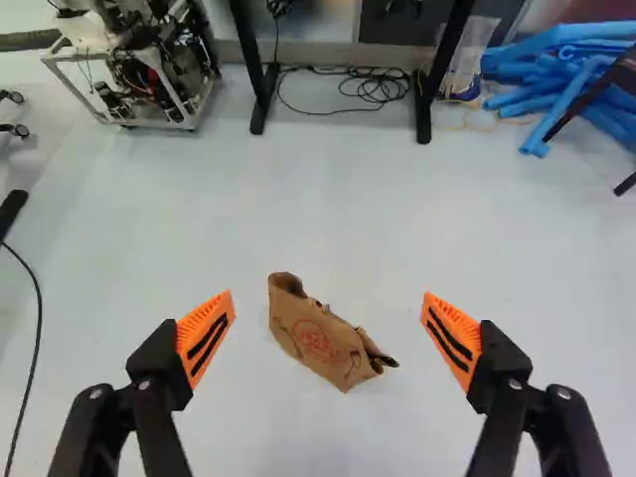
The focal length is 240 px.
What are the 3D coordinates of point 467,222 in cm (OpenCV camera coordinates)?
(62.3, -11.3, 105.1)

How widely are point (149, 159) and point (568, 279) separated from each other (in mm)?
1996

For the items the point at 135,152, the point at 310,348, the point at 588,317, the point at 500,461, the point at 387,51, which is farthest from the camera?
the point at 387,51

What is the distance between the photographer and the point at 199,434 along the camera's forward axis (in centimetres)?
76.8

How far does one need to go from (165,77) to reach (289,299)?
1.06 metres

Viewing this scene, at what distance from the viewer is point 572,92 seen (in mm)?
1123

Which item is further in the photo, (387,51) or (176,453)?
(387,51)

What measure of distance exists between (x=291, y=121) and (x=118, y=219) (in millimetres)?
968

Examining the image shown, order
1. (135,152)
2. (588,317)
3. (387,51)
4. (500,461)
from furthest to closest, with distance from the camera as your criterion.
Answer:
(387,51) > (135,152) > (588,317) > (500,461)

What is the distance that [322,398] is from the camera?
803 mm

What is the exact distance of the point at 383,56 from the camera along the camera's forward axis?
1.41 metres

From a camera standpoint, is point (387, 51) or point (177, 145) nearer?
point (177, 145)

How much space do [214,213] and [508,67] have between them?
1.76m

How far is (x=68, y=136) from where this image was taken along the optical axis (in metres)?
1.29

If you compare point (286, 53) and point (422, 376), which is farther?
point (286, 53)

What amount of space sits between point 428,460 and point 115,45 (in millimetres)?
1848

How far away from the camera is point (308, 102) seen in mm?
1347

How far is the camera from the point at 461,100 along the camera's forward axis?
4.351 feet

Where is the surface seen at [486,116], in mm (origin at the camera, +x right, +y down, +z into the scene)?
(881, -721, 1300)

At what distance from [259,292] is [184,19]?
49.57 inches

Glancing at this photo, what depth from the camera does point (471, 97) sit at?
1294 millimetres

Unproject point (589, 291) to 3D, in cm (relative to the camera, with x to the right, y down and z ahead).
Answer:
(105.4, 17.7, 92.5)

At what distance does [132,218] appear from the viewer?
1.08 meters
